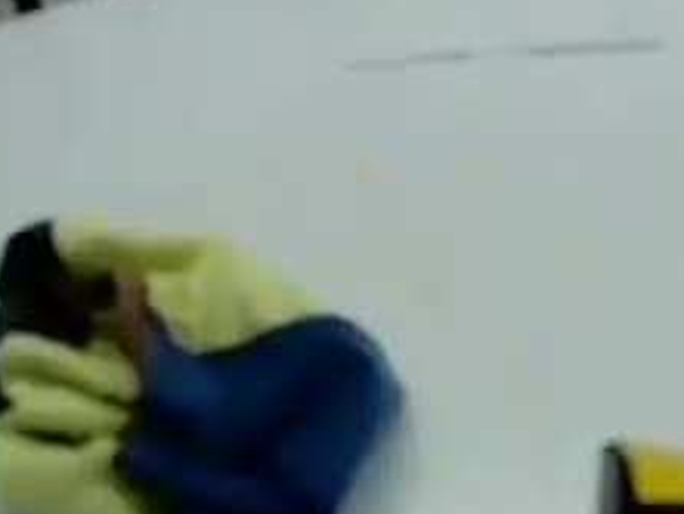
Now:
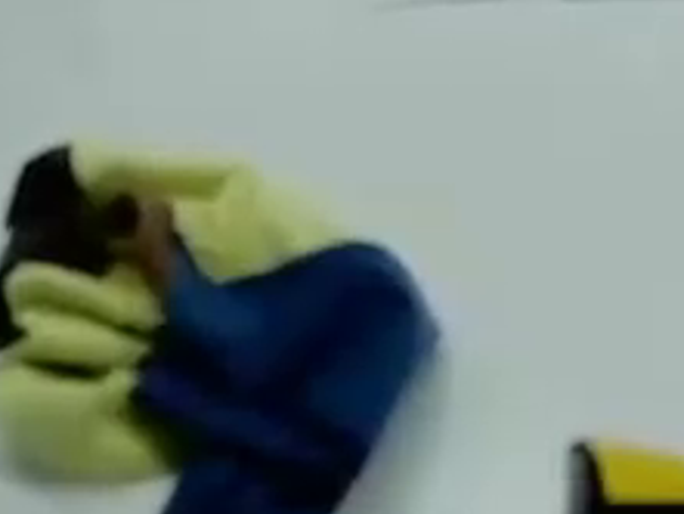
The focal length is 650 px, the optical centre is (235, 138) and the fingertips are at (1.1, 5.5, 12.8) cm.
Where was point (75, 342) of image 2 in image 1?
[60, 411]
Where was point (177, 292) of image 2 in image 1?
[154, 364]
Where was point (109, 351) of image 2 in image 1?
[92, 419]
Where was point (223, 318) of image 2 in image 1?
[198, 388]
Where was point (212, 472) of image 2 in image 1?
out of view
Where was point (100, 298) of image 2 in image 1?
[82, 370]
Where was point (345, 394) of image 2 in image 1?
[312, 458]
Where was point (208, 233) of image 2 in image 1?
[183, 306]
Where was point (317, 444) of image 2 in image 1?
[287, 504]
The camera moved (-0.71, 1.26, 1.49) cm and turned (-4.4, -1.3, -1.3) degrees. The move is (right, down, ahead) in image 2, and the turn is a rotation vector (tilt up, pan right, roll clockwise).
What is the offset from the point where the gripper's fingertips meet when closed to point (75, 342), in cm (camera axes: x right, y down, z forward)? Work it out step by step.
Match in image 1: (60, 411)
Lens distortion: too large to triangulate
Depth by eye ≈ 26.2 cm
Right of the camera ≈ -6.8 cm
Down from the camera ≈ 8.7 cm
From the fingertips = (right, down, depth) - fingertips = (-6.8, 8.7, 26.2) - (1.1, 5.5, 12.8) = (-7.9, 3.2, 13.4) cm
Between the fingers? no
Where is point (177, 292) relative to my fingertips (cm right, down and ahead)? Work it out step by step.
Match in image 1: (154, 364)
Lens distortion: too large to triangulate
Depth by eye ≈ 23.9 cm
Right of the camera ≈ -2.2 cm
Down from the camera ≈ 5.8 cm
From the fingertips = (right, down, depth) - fingertips = (-2.2, 5.8, 23.9) - (1.1, 5.5, 12.8) = (-3.3, 0.3, 11.1) cm
Between the fingers? no
